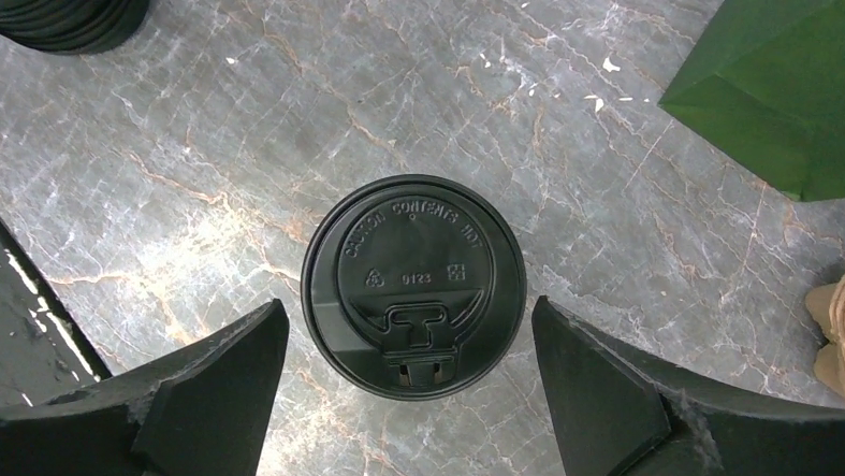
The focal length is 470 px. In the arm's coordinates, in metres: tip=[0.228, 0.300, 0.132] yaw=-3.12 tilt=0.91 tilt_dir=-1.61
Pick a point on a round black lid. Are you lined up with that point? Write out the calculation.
Round black lid: pixel (414, 282)
Where the gripper would land if it went straight down: (405, 305)
Gap right in the image: about 0.003 m
Gap up in the image: about 0.009 m
Image right, in the arm's axes = (cos(yaw), sin(yaw)) = (cos(-3.12), sin(-3.12)) = (-1.000, -0.022)
Image up, in the arm's axes = (-sin(yaw), cos(yaw)) = (0.022, -1.000)
Move = gap right * image right + gap up * image up = 0.003 * (-1.000, -0.022) + 0.009 * (0.022, -1.000) = (-0.003, -0.009) m
Target = tip + move = (0.228, 0.300) + (-0.003, -0.009) = (0.225, 0.291) m
Length of the move = sqrt((-0.003)^2 + (-0.009)^2) = 0.009 m
Lined up (within 0.02 m)? 0.009 < 0.02, so yes
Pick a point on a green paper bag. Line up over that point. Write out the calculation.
Green paper bag: pixel (769, 91)
Where the gripper would land if it went straight down: (405, 305)
Gap right in the image: about 0.178 m
Gap up in the image: about 0.099 m
Image right, in the arm's axes = (cos(yaw), sin(yaw)) = (cos(-3.12), sin(-3.12)) = (-1.000, -0.022)
Image up, in the arm's axes = (-sin(yaw), cos(yaw)) = (0.022, -1.000)
Move = gap right * image right + gap up * image up = 0.178 * (-1.000, -0.022) + 0.099 * (0.022, -1.000) = (-0.176, -0.103) m
Target = tip + move = (0.228, 0.300) + (-0.176, -0.103) = (0.052, 0.197) m
Length of the move = sqrt((-0.176)^2 + (-0.103)^2) = 0.204 m
Lined up already (within 0.02 m)? 0.204 >= 0.02, so no
